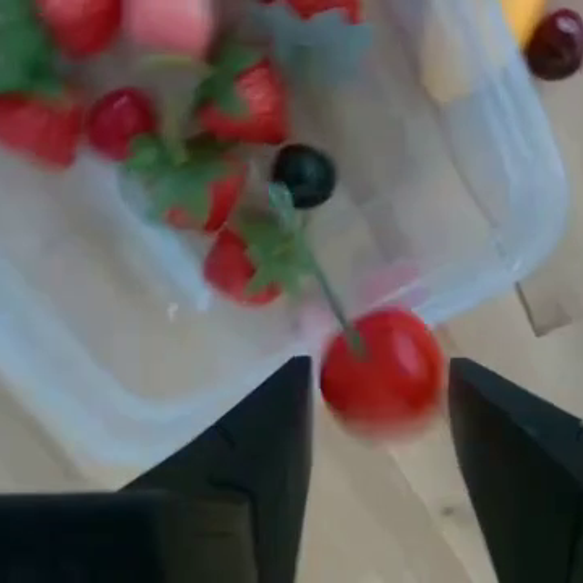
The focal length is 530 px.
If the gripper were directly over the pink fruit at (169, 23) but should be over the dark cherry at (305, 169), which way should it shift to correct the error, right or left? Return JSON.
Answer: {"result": "right"}
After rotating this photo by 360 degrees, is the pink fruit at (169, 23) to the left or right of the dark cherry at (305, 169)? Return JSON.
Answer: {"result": "left"}
